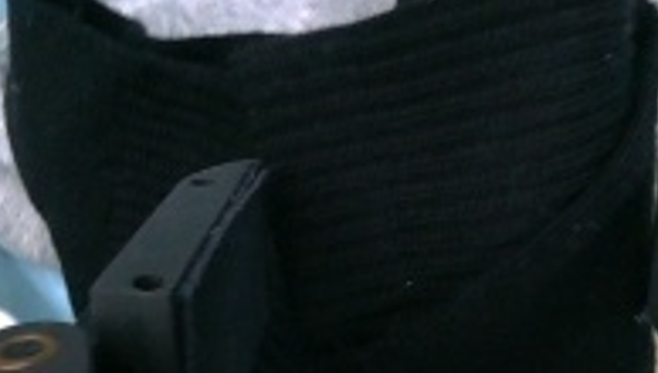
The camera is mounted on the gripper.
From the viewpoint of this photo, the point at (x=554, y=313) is nine centimetres away.
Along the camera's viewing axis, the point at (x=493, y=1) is nine centimetres out.
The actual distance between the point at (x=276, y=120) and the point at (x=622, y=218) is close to five centimetres.
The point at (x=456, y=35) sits nine centimetres from the camera.
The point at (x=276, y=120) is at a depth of ten centimetres.
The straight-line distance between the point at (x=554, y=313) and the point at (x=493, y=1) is four centimetres.
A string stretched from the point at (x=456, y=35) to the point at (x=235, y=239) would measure four centimetres.
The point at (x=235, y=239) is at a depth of nine centimetres.
